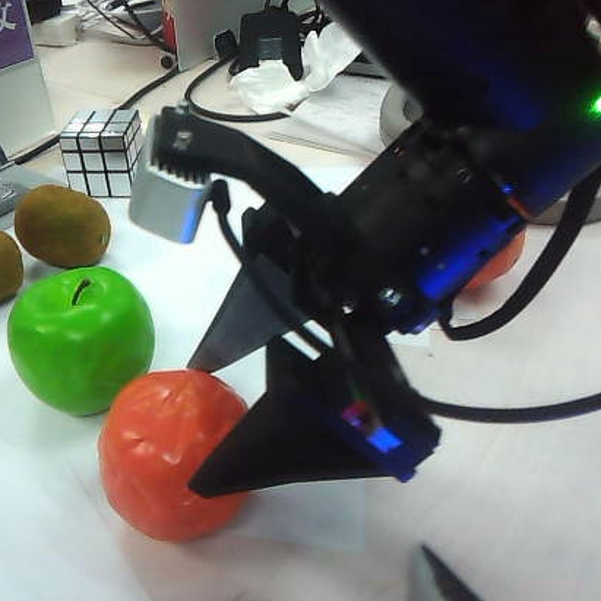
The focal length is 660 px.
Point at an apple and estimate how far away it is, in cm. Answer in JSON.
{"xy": [79, 329], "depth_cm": 34.2}
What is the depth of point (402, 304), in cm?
23.5
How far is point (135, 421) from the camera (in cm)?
27.7
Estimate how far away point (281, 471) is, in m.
0.241
